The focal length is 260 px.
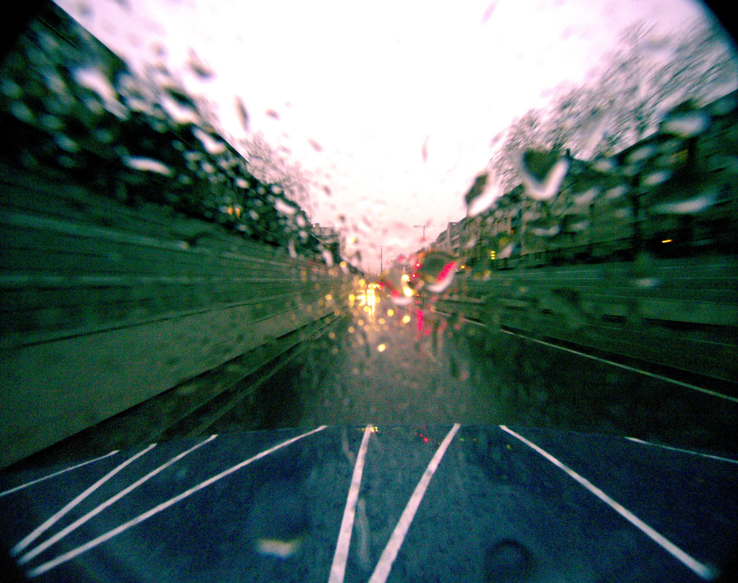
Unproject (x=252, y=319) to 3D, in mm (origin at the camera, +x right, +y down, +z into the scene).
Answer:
(-2805, 606, 6173)

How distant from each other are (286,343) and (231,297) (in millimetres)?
3205

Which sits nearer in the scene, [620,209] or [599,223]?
[620,209]

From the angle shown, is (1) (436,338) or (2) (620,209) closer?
(1) (436,338)

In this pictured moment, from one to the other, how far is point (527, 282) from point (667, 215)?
1646cm

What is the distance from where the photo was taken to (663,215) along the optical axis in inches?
982

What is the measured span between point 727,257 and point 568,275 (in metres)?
8.35

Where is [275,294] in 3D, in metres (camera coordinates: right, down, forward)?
(-2.84, 0.00, 7.76)

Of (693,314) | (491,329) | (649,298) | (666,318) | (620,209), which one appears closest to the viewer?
(491,329)

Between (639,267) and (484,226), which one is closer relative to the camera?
(639,267)

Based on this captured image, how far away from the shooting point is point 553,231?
30952 millimetres

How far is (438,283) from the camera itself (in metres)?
56.6

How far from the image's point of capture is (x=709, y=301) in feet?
35.3

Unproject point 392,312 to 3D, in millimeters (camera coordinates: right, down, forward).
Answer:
(1634, 1377, 19529)

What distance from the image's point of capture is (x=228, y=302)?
5226 mm

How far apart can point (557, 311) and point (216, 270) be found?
21888 mm

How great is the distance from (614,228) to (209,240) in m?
41.0

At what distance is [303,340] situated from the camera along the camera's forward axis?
851 cm

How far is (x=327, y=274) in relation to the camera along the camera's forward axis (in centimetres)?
1610

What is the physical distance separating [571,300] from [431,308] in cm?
979

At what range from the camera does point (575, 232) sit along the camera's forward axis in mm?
42071

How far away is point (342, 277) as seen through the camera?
23.2 m

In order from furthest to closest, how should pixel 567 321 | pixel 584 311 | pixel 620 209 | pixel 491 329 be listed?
pixel 620 209, pixel 567 321, pixel 584 311, pixel 491 329
